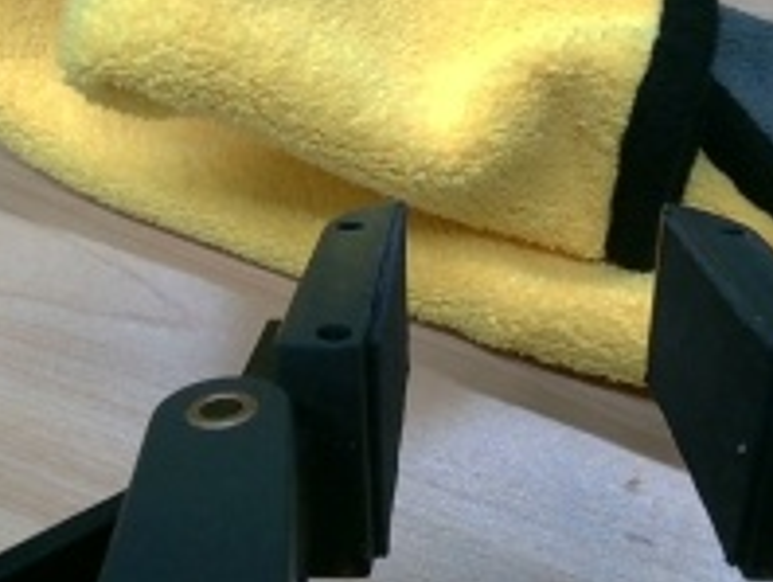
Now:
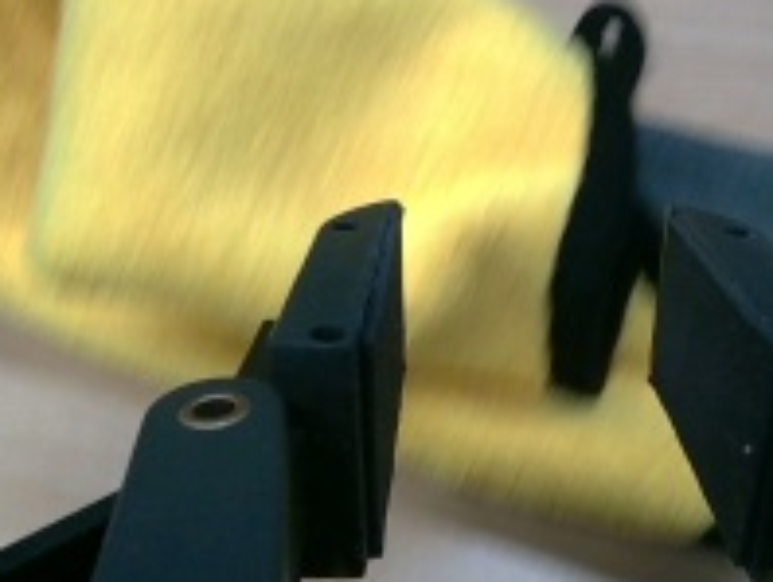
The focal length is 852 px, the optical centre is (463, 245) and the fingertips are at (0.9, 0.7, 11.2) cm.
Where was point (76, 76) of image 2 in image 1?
out of view
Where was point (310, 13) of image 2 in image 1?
out of view
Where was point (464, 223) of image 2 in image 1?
[534, 64]
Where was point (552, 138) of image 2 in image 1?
out of view
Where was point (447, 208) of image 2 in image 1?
[515, 49]
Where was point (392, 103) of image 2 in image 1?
out of view
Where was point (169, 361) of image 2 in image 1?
[196, 205]
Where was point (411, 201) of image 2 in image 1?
[475, 40]
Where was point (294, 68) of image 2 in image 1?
out of view
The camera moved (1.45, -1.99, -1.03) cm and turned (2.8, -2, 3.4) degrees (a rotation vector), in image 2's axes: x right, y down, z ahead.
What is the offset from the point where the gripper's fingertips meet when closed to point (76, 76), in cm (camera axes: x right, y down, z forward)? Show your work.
Same point in image 1: out of view, so can't triangulate
Estimated depth ≈ 14.7 cm
Right of the camera = (x − centre x) × depth / focal length = (76 − 463) × 14.7 / 852 = -6.7 cm
Down from the camera = (y − centre y) × depth / focal length = (76 − 245) × 14.7 / 852 = -2.9 cm
Offset = (right, down, depth) − fingertips = (-6.7, -2.9, 14.7) − (0.9, 0.7, 11.2) = (-7.6, -3.6, 3.5) cm
Is that point where the fingertips would close? no
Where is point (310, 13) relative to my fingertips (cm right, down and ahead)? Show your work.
Same point in image 1: out of view, so can't triangulate
Estimated depth ≈ 15.2 cm
Right of the camera = (x − centre x) × depth / focal length = (310 − 463) × 15.2 / 852 = -2.7 cm
Down from the camera = (y − centre y) × depth / focal length = (13 − 245) × 15.2 / 852 = -4.1 cm
Offset = (right, down, depth) − fingertips = (-2.7, -4.1, 15.2) − (0.9, 0.7, 11.2) = (-3.6, -4.8, 4.0) cm
Is that point where the fingertips would close? no
